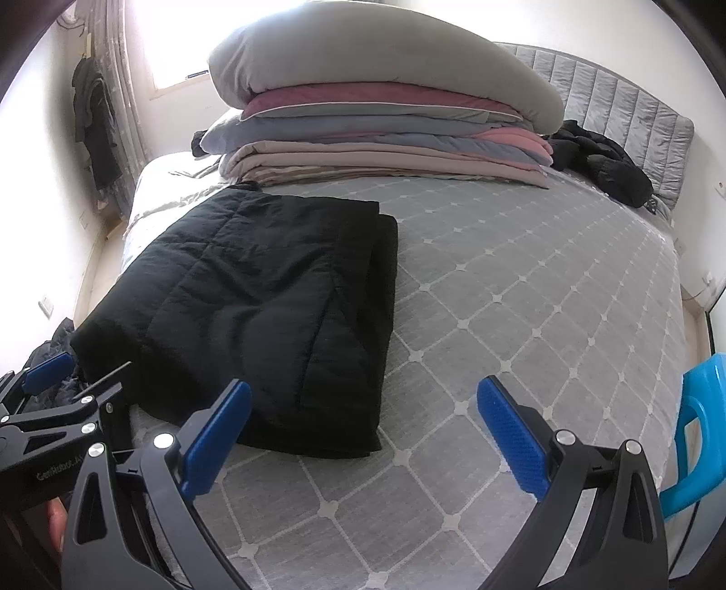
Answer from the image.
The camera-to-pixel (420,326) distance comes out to three hundred eighty-five millimetres.
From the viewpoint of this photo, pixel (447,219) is five hundred eighty-nine millimetres away.
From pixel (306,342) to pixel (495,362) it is two hundred fifty-three millimetres.
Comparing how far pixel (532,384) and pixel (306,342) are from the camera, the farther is pixel (532,384).
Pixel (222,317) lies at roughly two hundred sixty-five millimetres from the camera.
